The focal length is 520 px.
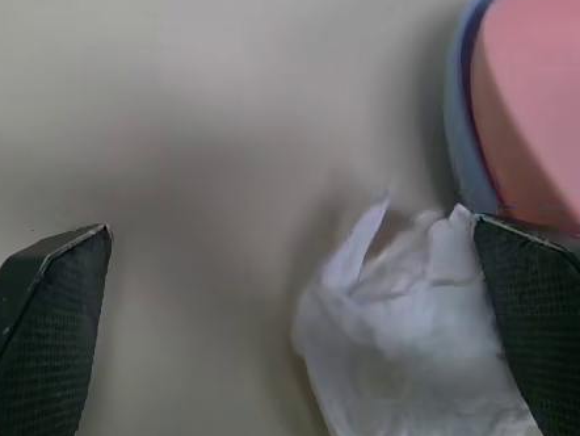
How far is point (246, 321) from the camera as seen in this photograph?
114 millimetres

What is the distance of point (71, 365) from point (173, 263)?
1.70 inches

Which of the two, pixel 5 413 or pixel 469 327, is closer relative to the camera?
pixel 5 413

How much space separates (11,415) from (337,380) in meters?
0.055

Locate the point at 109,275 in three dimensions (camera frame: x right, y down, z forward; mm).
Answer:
(-39, 12, 108)

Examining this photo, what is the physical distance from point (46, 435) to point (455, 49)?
0.153 meters

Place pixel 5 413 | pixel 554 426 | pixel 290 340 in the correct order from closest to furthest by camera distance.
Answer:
pixel 5 413, pixel 554 426, pixel 290 340

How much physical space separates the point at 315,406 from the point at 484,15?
13.5 centimetres

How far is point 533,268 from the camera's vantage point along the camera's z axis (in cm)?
8.3

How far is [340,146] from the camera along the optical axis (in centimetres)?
15.2

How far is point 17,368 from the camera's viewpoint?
61 millimetres

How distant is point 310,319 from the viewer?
0.323 ft

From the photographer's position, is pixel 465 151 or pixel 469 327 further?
pixel 465 151

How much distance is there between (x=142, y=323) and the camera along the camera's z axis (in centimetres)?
10.6

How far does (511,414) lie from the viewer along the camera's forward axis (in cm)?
9.2

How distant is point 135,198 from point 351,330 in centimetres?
5.9

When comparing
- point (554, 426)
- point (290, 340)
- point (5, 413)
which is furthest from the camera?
point (290, 340)

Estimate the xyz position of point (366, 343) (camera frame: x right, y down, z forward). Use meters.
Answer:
(0.013, 0.022, 0.092)

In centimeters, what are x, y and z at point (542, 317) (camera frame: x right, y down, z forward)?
(3.7, 1.5, 8.1)

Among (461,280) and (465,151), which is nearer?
(461,280)

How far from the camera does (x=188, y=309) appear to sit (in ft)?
0.364

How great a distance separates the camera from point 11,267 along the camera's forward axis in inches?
2.72

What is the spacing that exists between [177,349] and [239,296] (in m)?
0.019
